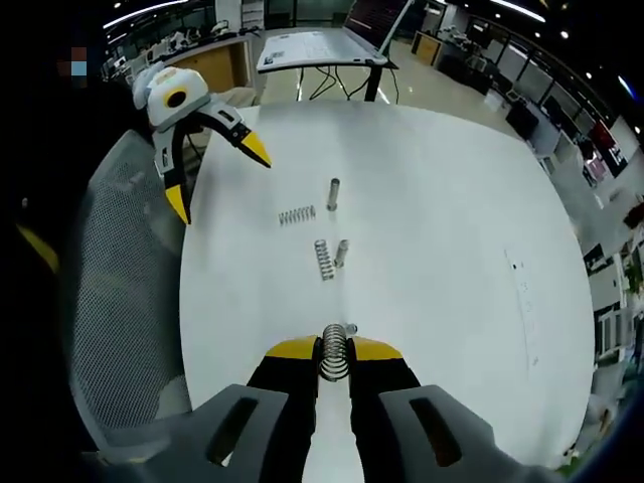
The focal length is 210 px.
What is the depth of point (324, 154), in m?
0.364
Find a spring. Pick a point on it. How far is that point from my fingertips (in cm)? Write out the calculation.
Where the fingertips would meet: pixel (336, 343), depth ≈ 12.5 cm
Spring: pixel (305, 213), depth ≈ 30.9 cm
Ahead = object depth − fingertip depth = 30.9 − 12.5 = 18.4 cm
Right of the fingertips ≈ -4.0 cm
Down from the fingertips ≈ -10.9 cm
Total distance = √(ahead² + right² + down²) = √(18.4² + (-4.0)² + (-10.9)²) = 21.8 cm
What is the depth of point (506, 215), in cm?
35.7
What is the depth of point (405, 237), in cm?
30.6
